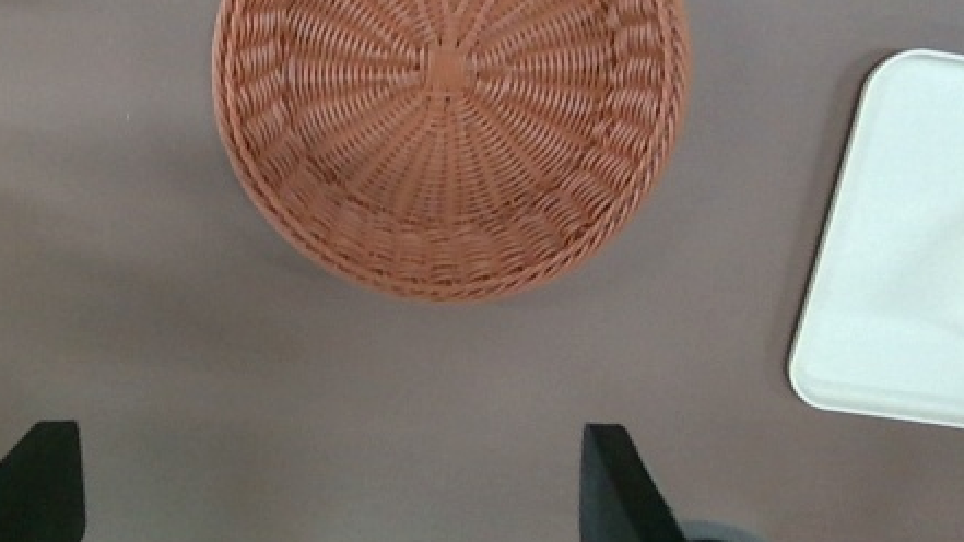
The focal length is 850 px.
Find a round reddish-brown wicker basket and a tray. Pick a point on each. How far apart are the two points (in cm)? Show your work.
Round reddish-brown wicker basket: at (451, 64), depth ≈ 55.9 cm
Tray: at (951, 130), depth ≈ 57.5 cm
Offset in the image plane ≈ 34.6 cm
Depth offset = 57.5 - 55.9 = 1.6 cm
Total distance = √(offset in the image plane² + depth offset²) = √(34.6² + 1.6²) = 34.6 cm
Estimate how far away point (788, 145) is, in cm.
58.2
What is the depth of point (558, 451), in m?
0.64
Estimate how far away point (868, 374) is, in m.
0.62
